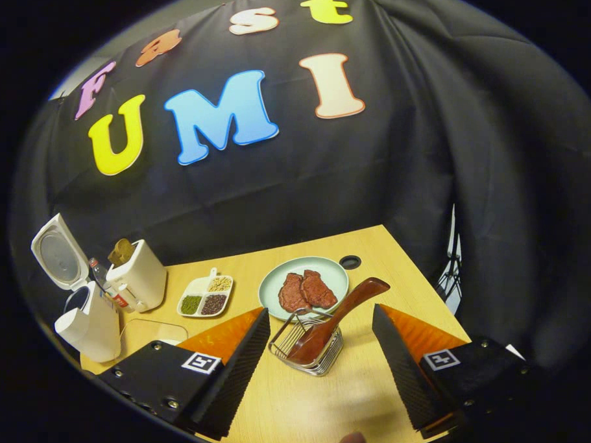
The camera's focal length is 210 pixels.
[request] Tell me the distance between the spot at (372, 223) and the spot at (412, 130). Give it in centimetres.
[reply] 40.7 centimetres.
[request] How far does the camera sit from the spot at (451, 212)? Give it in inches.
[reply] 23.0 inches.
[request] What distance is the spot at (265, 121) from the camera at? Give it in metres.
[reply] 0.581 metres.
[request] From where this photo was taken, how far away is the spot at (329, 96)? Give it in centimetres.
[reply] 55.5 centimetres.
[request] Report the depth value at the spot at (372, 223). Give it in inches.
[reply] 28.0 inches.
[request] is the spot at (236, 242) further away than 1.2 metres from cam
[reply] Nope.
